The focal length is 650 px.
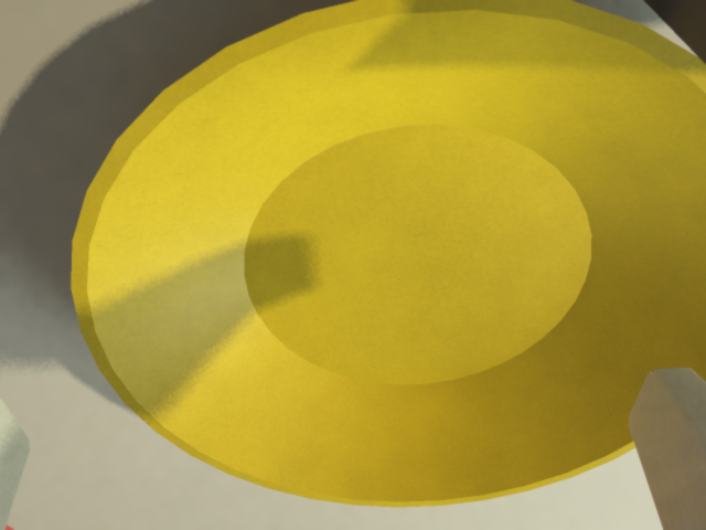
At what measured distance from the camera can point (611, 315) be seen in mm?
153

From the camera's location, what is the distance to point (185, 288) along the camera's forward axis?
0.467 feet

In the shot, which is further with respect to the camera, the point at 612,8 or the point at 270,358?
the point at 270,358

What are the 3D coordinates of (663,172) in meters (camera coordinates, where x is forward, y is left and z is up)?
(0.121, -0.058, 0.017)

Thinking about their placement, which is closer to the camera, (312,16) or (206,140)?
(312,16)

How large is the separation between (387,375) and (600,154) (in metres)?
0.081

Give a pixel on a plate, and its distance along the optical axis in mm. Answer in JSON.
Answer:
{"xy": [405, 248], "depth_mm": 144}

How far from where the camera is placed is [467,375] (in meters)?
0.174

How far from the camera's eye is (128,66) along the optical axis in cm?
12.0

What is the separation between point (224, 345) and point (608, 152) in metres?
0.095

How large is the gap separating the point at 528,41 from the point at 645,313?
0.078 meters

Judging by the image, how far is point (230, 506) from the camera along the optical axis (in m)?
0.227

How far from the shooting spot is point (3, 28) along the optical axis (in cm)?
11.5

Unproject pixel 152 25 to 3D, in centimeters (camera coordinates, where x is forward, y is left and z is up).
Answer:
(11.5, 3.5, 4.2)

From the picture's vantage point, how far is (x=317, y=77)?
105mm

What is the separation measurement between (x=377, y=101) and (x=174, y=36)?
3.8 cm

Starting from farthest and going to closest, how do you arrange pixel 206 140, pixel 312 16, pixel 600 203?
pixel 600 203
pixel 206 140
pixel 312 16

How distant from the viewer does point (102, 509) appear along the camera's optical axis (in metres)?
0.227
